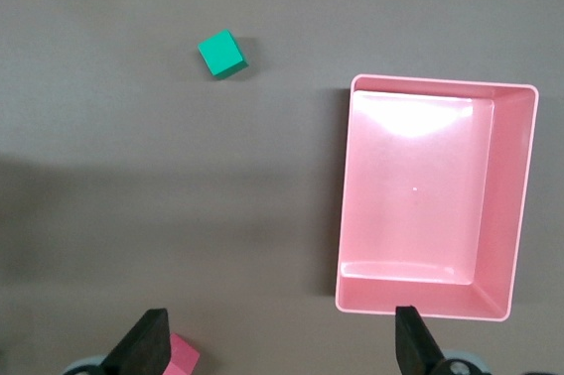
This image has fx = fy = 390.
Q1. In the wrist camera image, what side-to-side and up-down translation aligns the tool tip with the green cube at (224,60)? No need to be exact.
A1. Left by 10 centimeters; up by 17 centimeters

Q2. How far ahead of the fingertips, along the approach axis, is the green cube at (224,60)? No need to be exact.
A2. Around 40 centimeters

